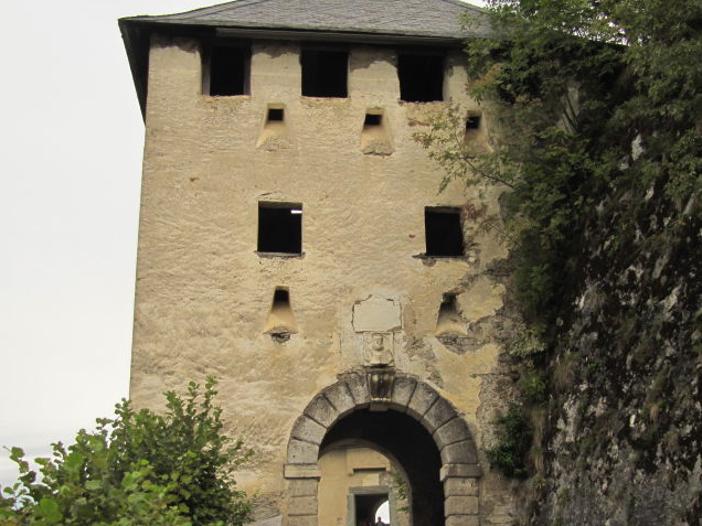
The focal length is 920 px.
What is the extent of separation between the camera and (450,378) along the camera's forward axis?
40.8 ft

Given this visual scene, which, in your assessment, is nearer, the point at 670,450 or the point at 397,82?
the point at 670,450

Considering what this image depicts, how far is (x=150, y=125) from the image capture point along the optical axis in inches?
530

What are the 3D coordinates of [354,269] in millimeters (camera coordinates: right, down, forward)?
(55, 93, 12864)

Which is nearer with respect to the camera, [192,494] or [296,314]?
[192,494]

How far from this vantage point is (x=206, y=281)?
41.5 ft

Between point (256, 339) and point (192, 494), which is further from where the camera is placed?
point (256, 339)

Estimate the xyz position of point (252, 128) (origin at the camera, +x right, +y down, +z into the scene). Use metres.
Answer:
(-1.44, -1.96, 13.48)

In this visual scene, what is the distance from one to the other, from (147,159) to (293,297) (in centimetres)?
293

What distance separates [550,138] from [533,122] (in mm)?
506

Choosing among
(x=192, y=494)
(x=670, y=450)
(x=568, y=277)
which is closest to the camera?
(x=670, y=450)

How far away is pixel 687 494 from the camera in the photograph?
7.91m

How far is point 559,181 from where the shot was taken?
40.2 feet

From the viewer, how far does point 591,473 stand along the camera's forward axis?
989 cm

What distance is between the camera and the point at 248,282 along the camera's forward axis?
499 inches

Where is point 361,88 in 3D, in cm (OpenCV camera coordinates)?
(16, -262, 1387)

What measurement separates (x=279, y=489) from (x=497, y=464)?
286cm

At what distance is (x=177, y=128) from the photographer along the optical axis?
13418mm

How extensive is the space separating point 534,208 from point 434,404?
9.73 ft

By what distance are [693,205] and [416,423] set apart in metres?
7.24

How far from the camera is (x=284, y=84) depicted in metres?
13.8

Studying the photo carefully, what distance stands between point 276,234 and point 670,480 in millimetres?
9700

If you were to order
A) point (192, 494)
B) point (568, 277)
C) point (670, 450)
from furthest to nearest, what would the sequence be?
1. point (568, 277)
2. point (192, 494)
3. point (670, 450)
